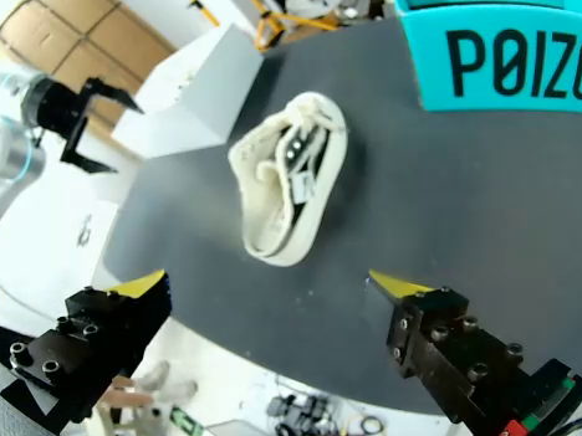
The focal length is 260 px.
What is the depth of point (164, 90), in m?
0.803
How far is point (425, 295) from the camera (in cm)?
7.6
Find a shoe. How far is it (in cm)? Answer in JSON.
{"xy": [287, 175], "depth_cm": 29.4}
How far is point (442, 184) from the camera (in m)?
0.258
